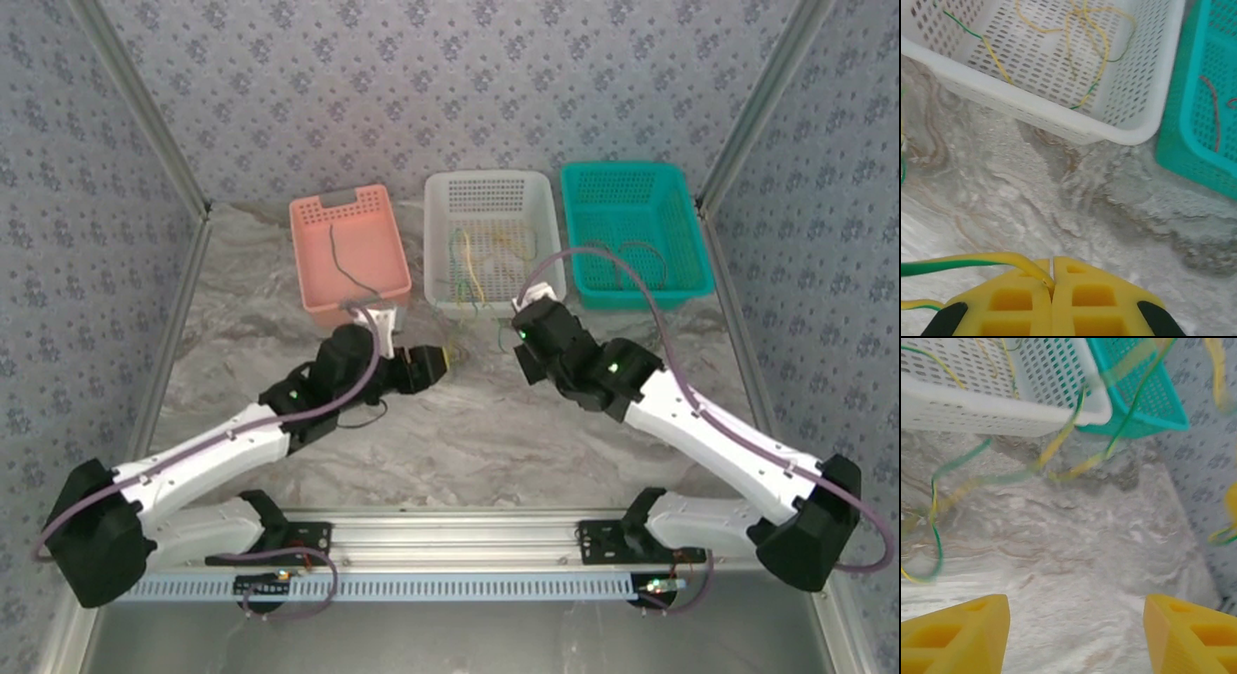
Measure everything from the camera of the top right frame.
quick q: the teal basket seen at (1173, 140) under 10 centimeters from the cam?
Nope.
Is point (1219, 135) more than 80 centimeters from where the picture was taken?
Nope.
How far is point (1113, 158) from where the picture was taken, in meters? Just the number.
0.357
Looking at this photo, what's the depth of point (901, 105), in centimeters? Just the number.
30.0
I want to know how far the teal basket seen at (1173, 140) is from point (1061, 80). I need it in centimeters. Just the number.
16.7
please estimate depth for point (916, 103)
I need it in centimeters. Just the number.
30.5
